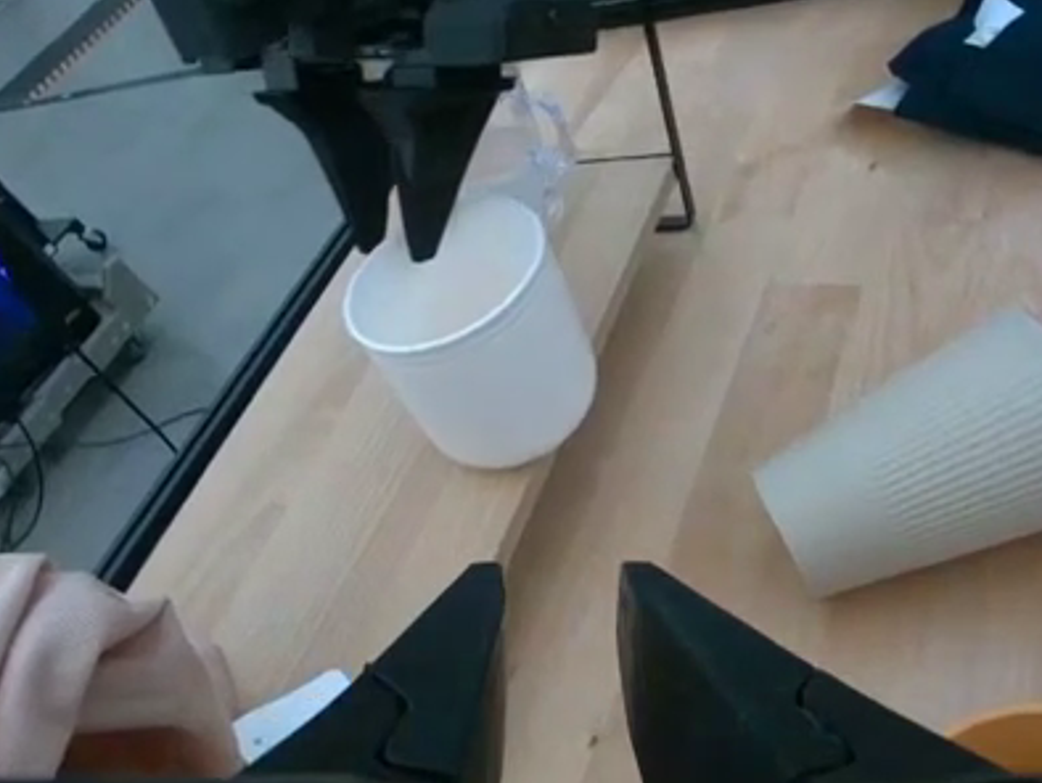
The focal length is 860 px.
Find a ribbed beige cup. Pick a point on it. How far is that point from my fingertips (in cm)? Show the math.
Where the fingertips would meet: at (564, 607), depth: about 11.0 cm
Ribbed beige cup: at (974, 458), depth: about 28.4 cm
Ahead = object depth - fingertip depth = 28.4 - 11.0 = 17.4 cm
Right of the fingertips: about 15.3 cm
Down from the fingertips: about -1.9 cm
Straight-line distance = sqrt(ahead^2 + right^2 + down^2) = sqrt(17.4^2 + 15.3^2 + (-1.9)^2) = 23.2 cm
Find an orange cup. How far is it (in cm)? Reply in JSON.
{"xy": [1035, 739], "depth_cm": 20.1}
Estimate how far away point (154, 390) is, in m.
2.243
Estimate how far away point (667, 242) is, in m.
0.507
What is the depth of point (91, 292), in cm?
226.7
